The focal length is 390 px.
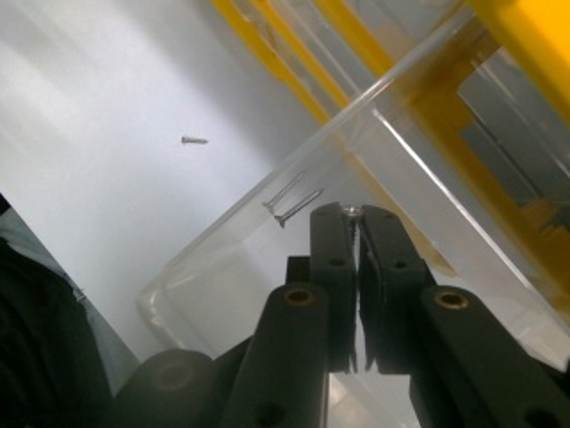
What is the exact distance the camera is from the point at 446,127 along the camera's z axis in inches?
6.57

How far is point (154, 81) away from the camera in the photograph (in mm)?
397

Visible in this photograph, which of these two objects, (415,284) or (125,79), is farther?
(125,79)

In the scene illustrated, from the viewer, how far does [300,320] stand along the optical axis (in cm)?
6.5

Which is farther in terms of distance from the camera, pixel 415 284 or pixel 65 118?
pixel 65 118

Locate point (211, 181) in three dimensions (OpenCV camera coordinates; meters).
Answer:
(-0.072, -0.033, 0.393)

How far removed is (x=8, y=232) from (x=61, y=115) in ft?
0.72

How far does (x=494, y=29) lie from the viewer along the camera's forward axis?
0.267 feet

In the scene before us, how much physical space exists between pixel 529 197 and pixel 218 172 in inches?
10.83

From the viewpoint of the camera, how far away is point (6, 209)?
0.59 meters

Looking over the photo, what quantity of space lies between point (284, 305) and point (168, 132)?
0.36 metres

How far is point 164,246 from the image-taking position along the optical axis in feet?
1.30

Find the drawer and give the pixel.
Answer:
(232, 275)

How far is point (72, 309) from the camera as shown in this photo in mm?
481

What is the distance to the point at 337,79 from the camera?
0.854 ft

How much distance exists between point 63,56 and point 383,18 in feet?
1.21

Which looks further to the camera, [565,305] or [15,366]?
[15,366]

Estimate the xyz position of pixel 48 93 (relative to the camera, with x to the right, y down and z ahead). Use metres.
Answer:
(-0.233, -0.120, 0.402)

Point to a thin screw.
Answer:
[351,213]
